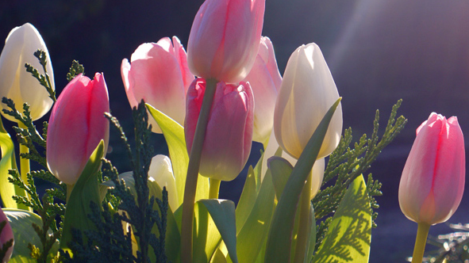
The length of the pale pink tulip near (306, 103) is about 5.7 centimetres.
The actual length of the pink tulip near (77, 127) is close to 5.6 centimetres.
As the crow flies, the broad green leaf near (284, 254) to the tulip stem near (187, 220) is 4.8 centimetres.
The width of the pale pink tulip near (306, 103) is 3.1 centimetres.
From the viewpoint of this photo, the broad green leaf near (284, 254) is 38.4 centimetres away.
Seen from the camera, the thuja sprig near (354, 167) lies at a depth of 48.7 centimetres.
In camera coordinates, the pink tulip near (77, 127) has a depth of 40.3 centimetres.
